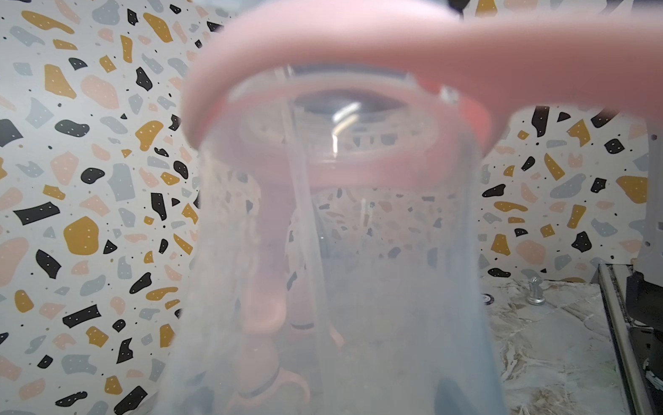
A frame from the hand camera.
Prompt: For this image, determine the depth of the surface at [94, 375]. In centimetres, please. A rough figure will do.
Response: Approximately 48 centimetres.

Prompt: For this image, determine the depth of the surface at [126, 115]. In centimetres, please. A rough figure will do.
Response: Approximately 57 centimetres.

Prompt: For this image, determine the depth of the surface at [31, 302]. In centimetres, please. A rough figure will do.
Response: Approximately 43 centimetres.

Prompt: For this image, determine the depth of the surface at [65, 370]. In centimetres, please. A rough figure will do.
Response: Approximately 45 centimetres.

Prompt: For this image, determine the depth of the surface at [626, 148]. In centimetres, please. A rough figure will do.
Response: Approximately 59 centimetres.

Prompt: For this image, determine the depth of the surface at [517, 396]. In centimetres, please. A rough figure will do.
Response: Approximately 40 centimetres.

